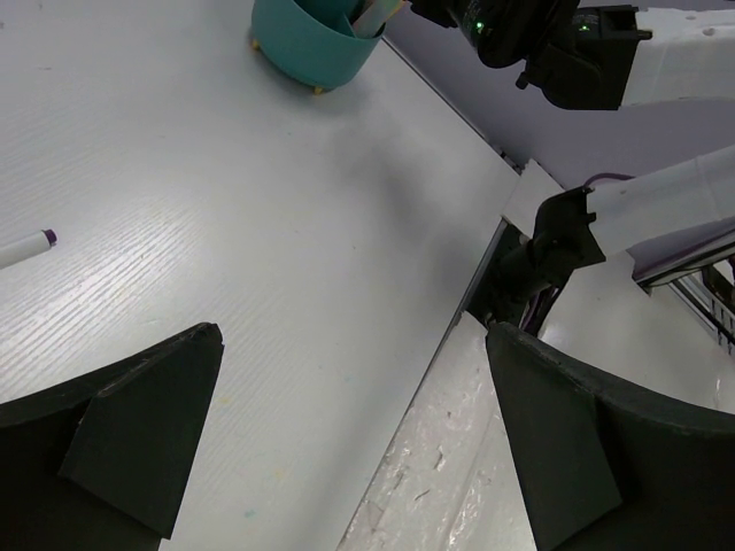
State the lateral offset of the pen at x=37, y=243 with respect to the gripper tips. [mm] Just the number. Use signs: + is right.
-238
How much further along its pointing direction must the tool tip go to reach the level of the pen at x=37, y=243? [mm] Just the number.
146
